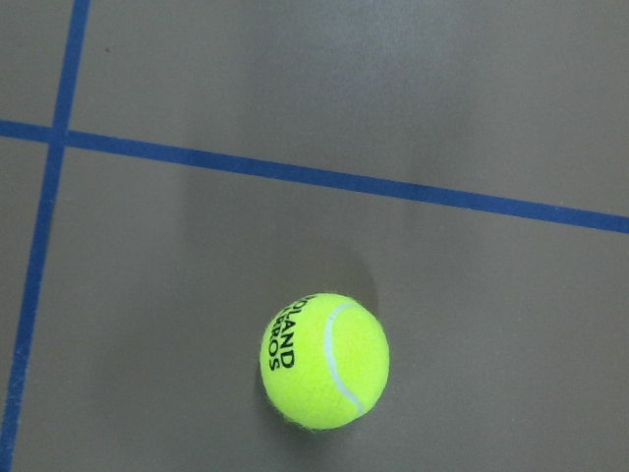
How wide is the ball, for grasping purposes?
6.6 cm
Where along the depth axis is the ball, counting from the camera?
21.4 cm
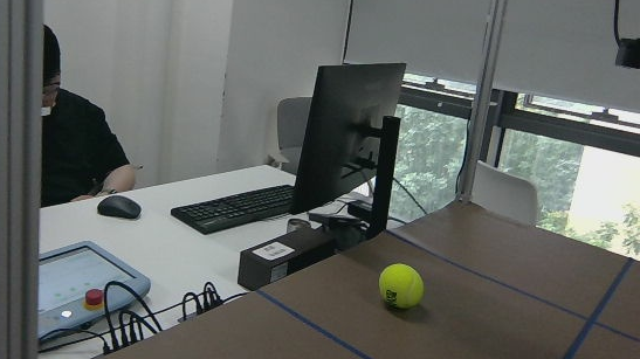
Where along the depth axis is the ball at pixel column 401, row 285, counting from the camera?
84.9 cm
